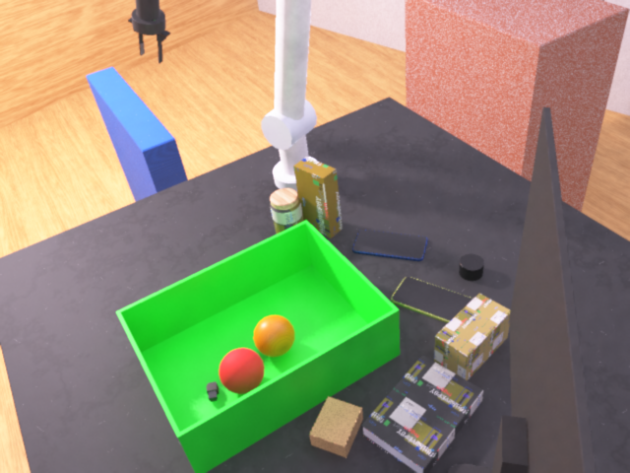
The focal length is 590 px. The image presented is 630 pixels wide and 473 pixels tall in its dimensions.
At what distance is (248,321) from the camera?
3.802 feet

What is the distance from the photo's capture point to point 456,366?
99.7 centimetres

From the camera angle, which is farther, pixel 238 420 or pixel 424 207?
pixel 424 207

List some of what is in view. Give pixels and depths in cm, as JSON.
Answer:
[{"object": "phone", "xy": [390, 245], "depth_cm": 127.0}, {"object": "box", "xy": [337, 427], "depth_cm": 93.3}, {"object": "book", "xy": [422, 415], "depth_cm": 93.7}]

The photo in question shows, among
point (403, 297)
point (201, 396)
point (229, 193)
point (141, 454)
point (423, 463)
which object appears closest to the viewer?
point (423, 463)

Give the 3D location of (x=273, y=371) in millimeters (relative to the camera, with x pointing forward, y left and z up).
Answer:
(1064, 75, -242)

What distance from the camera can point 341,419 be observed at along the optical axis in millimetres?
942

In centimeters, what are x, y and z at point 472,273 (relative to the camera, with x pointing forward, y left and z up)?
(116.3, -31.1, -7.3)

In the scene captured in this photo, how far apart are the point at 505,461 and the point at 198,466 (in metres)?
0.503

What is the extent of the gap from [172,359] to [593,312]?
0.783m

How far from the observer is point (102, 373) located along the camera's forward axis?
1106 mm

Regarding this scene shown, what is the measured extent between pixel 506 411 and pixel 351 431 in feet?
0.837

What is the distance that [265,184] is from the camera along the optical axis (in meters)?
1.503

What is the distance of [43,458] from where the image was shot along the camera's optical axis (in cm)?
98.6

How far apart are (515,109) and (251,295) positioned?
1.199 metres

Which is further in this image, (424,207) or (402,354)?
(424,207)

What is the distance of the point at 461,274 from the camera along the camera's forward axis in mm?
1184

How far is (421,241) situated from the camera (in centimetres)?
126.8
